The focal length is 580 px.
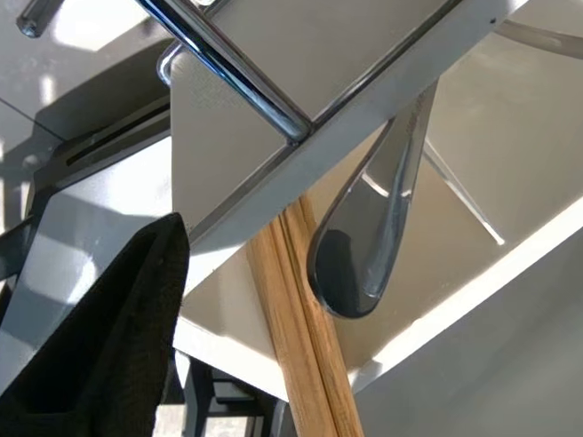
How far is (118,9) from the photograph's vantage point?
660 millimetres

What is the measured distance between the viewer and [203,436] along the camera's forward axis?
758 millimetres

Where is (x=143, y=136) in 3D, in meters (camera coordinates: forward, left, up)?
(0.505, 0.122, 0.067)

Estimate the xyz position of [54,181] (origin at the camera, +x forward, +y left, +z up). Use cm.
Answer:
(52.0, 20.0, 3.0)

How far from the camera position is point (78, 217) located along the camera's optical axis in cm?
52.2

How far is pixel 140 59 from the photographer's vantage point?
68.7 centimetres

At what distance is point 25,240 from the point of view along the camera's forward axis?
1.777 feet

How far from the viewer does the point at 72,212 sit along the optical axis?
1.707 feet

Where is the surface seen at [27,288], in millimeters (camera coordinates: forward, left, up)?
(558, 242, -66)

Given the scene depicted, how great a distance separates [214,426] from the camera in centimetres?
77.3

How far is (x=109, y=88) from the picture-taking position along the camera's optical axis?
2.296 feet

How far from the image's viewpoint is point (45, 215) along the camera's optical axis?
522 millimetres
